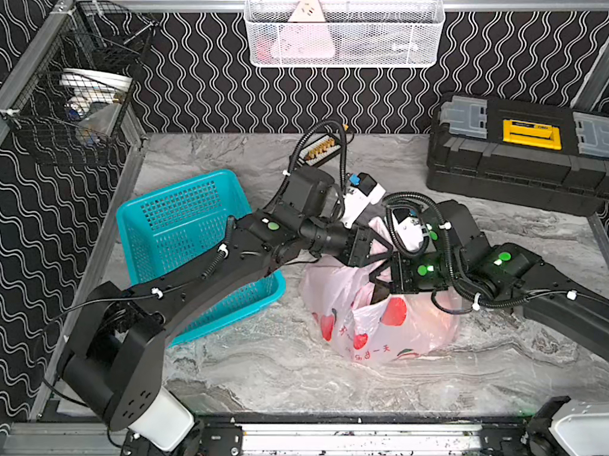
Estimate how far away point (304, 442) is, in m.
0.776
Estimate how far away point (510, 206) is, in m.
1.090
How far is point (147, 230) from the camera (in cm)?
100.5
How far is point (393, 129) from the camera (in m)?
1.264
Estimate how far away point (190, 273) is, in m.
0.515
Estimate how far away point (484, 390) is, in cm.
82.7
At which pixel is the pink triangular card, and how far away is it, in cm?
(292, 41), 88.9 cm
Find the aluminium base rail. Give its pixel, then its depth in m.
(306, 452), 0.769 m
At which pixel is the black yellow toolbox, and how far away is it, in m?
(582, 152), 0.955 m
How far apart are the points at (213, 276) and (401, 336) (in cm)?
39.3
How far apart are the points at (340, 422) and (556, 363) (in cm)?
42.4
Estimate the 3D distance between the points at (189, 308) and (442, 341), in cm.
50.4
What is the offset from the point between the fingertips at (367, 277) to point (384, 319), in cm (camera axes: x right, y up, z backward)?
3.0, -7.4, 0.0
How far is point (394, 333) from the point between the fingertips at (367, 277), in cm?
10.7
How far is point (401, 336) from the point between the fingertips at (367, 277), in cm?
11.4
